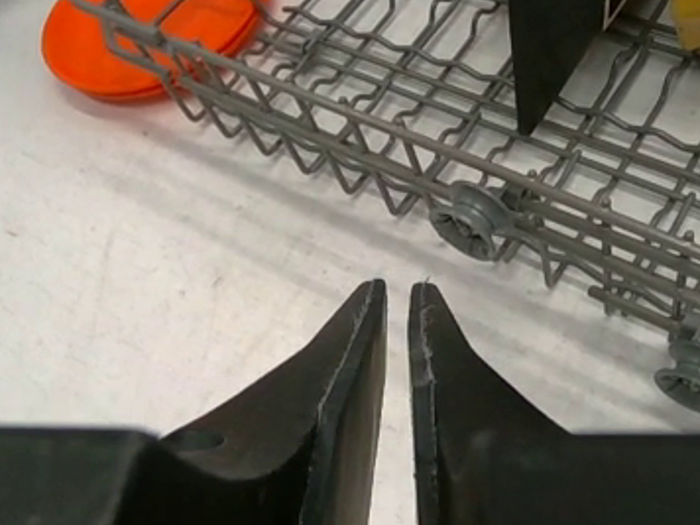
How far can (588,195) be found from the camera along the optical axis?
363 millimetres

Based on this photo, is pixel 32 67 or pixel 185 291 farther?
pixel 32 67

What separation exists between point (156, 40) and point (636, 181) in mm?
237

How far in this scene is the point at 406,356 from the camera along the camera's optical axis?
0.341 feet

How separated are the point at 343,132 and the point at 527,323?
144mm

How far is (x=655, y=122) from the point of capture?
1.221ft

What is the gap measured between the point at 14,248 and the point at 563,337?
12.38 inches

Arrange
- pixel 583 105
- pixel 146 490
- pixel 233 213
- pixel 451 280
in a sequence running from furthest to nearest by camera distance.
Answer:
1. pixel 233 213
2. pixel 583 105
3. pixel 451 280
4. pixel 146 490

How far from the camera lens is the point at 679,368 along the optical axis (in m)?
0.278

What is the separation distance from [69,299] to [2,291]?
0.046 metres

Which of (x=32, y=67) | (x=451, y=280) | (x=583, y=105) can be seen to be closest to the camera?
(x=451, y=280)

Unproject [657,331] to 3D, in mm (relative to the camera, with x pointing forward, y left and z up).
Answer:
(323, -133, -30)

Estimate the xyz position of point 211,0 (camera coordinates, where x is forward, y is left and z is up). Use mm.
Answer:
(501, 89, 170)

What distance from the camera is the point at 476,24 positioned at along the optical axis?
1.404 feet

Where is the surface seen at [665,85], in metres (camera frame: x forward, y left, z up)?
(0.372, -0.160, 0.090)

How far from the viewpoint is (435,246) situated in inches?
14.85

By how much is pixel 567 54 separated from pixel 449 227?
4.44 inches

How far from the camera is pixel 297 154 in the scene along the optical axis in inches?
15.83

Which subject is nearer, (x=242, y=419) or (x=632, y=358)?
(x=242, y=419)

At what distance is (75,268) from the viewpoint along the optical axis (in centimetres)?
43.9

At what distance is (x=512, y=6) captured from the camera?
0.300 metres

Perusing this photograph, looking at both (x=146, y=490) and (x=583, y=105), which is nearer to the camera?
(x=146, y=490)

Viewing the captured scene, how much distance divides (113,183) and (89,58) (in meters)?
0.098
